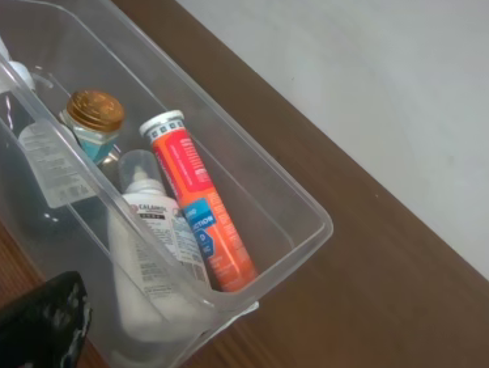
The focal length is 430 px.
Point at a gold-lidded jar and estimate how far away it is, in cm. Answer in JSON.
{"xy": [92, 114], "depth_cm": 31.4}
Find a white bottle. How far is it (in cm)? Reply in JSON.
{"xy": [173, 324], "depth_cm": 22.4}
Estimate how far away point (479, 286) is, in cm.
56.8
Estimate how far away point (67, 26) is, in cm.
38.1
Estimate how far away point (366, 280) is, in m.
0.434
